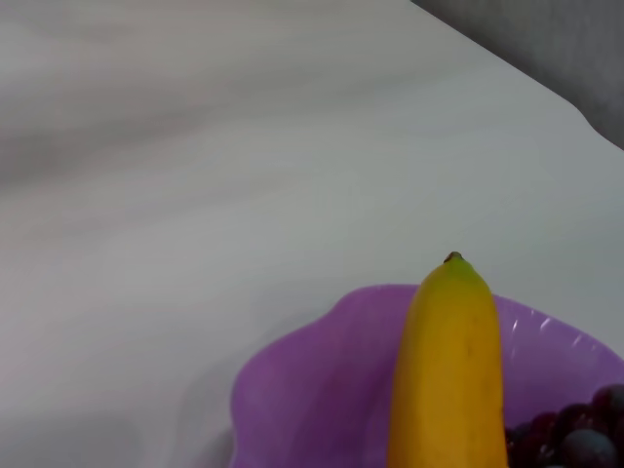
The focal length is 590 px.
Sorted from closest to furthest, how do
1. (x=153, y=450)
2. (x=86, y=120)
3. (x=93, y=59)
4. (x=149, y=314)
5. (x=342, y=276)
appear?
1. (x=153, y=450)
2. (x=149, y=314)
3. (x=342, y=276)
4. (x=86, y=120)
5. (x=93, y=59)

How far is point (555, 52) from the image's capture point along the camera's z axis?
646mm

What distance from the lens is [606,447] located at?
0.662 feet

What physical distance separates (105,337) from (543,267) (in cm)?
28.5

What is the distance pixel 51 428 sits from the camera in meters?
0.254

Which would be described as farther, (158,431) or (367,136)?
(367,136)

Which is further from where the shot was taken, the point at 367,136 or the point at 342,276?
the point at 367,136

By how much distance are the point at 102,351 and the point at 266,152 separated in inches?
7.97

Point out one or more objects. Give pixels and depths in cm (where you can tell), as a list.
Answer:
- banana [448,370]
- plate [312,391]: 25.8 cm

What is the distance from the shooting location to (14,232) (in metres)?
0.330

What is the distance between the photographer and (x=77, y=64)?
1.554 ft

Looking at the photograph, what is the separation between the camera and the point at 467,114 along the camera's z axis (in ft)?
1.812

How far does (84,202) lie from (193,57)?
0.708 ft

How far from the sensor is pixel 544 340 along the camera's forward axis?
0.939 ft

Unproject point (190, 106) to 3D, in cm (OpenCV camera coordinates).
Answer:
(-10.0, -10.1, 46.3)

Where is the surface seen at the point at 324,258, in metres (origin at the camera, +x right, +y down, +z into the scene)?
(0.003, 0.015, 0.367)

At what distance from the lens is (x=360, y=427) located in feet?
0.885

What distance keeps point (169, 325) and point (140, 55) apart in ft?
0.962
